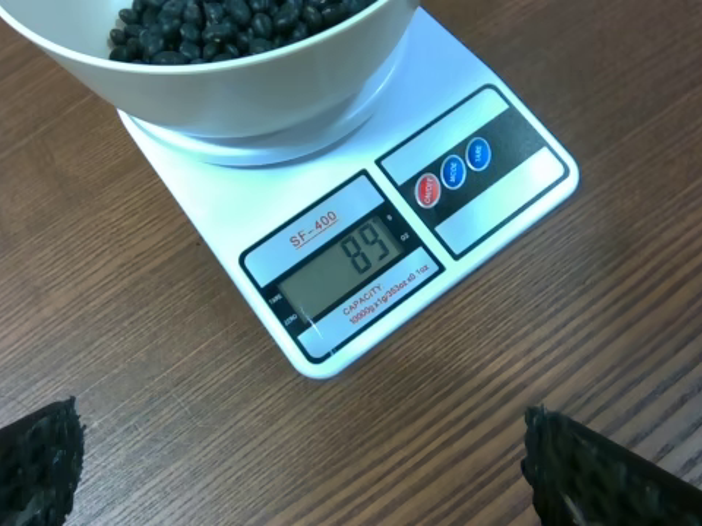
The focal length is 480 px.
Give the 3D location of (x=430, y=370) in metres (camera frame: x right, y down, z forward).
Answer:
(0.033, 0.045, 0.204)

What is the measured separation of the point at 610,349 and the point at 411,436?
9.2cm

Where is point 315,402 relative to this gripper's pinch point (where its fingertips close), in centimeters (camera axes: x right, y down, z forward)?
(-0.7, 2.5, 10.4)

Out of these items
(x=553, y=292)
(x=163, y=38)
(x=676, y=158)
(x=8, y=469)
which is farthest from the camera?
(x=676, y=158)

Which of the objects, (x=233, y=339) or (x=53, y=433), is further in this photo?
(x=233, y=339)

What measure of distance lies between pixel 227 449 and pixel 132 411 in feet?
0.147

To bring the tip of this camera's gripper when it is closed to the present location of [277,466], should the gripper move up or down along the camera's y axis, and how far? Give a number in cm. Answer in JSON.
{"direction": "down", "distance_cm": 4.9}

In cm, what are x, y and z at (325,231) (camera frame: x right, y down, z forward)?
(-1.1, -1.3, 20.0)

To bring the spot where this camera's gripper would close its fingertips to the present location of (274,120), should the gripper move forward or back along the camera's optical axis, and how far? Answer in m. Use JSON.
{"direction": "forward", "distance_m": 0.072}

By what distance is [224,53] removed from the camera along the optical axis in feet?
0.617

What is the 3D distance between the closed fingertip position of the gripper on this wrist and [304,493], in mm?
110

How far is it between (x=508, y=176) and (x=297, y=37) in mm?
107

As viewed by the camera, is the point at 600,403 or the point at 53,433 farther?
the point at 600,403

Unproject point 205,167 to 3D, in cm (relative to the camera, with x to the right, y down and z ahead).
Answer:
(-6.5, -4.3, 20.7)

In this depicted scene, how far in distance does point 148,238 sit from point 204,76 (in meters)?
0.117

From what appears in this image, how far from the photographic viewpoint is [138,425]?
0.195 metres

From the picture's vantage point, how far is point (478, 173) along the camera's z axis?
211mm

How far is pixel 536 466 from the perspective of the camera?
0.101 metres

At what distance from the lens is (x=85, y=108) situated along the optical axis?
245mm

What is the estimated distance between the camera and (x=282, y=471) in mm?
190

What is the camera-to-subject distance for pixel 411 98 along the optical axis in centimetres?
21.8

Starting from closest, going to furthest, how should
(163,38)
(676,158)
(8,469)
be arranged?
(8,469)
(163,38)
(676,158)

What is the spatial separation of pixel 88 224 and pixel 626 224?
0.254m

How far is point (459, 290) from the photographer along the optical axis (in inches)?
8.44

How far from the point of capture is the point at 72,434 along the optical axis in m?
0.089

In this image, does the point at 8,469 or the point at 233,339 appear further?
the point at 233,339

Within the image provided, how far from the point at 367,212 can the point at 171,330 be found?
10.2cm
